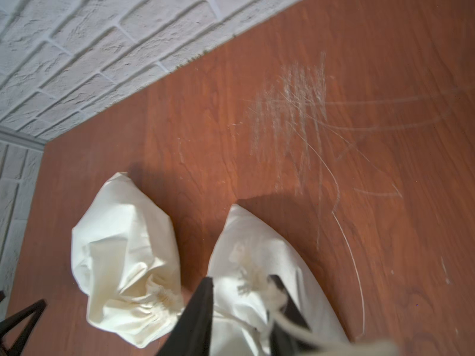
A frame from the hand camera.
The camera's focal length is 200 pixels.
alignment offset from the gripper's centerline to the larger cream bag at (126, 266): left by 14.3 centimetres, down by 11.4 centimetres
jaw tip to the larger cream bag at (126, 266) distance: 21.2 centimetres
